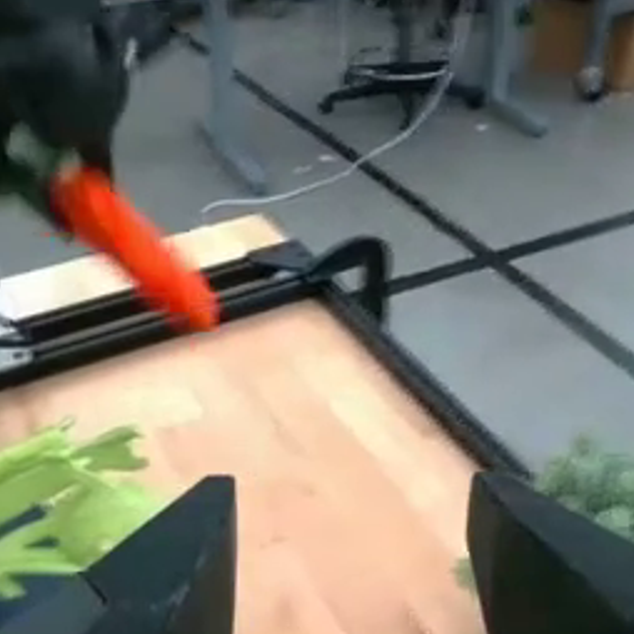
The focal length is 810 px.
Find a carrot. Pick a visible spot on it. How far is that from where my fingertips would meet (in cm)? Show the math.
Where the fingertips would meet: pixel (351, 505), depth ≈ 10.9 cm
Carrot: pixel (136, 250), depth ≈ 46.4 cm
Forward = object depth - fingertip depth = 46.4 - 10.9 = 35.5 cm
Right of the fingertips ≈ -8.9 cm
Down from the fingertips ≈ -8.5 cm
Distance = sqrt(forward^2 + right^2 + down^2) = sqrt(35.5^2 + (-8.9)^2 + (-8.5)^2) = 37.6 cm
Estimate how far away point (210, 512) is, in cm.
9.1
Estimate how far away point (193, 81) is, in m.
3.760
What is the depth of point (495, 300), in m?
2.278
